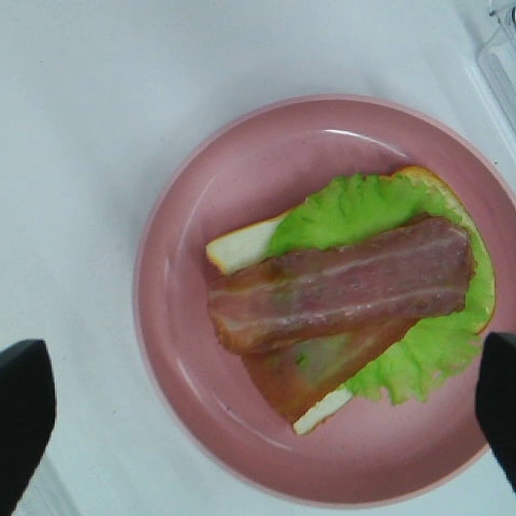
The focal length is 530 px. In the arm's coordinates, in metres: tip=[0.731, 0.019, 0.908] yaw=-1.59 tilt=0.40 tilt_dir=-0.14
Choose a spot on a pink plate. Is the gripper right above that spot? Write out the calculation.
Pink plate: at (381, 452)
Spot straight below the gripper: (244, 307)
Offset right in the picture: about 0.074 m
Offset up in the picture: about -0.078 m
Picture right, in the arm's axes = (cos(yaw), sin(yaw)) = (cos(-1.59), sin(-1.59)) = (-0.019, -1.000)
Picture up, in the arm's axes = (-sin(yaw), cos(yaw)) = (1.000, -0.019)
Move = offset right * picture right + offset up * picture up = 0.074 * (-0.019, -1.000) + (-0.078) * (1.000, -0.019) = (-0.079, -0.073) m
New position = tip + move = (0.731, 0.019) + (-0.079, -0.073) = (0.652, -0.054) m
Distance to move = sqrt((-0.079)^2 + (-0.073)^2) = 0.108 m
Lined up (within 0.02 m)? 0.108 >= 0.02, so no
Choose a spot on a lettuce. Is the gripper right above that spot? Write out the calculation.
Lettuce: at (357, 206)
Spot straight below the gripper: (244, 307)
Offset right in the picture: about 0.056 m
Offset up in the picture: about 0.051 m
Picture right, in the arm's axes = (cos(yaw), sin(yaw)) = (cos(-1.59), sin(-1.59)) = (-0.019, -1.000)
Picture up, in the arm's axes = (-sin(yaw), cos(yaw)) = (1.000, -0.019)
Move = offset right * picture right + offset up * picture up = 0.056 * (-0.019, -1.000) + 0.051 * (1.000, -0.019) = (0.050, -0.057) m
New position = tip + move = (0.731, 0.019) + (0.050, -0.057) = (0.781, -0.038) m
Distance to move = sqrt(0.050^2 + (-0.057)^2) = 0.076 m
Lined up (within 0.02 m)? 0.076 >= 0.02, so no
